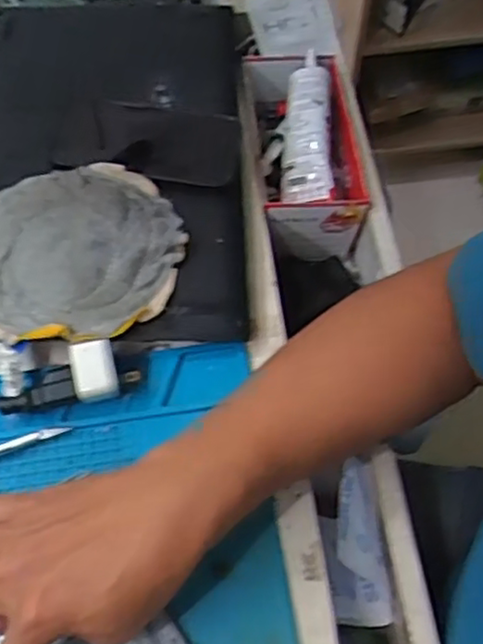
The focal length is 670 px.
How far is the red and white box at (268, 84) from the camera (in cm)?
62.9
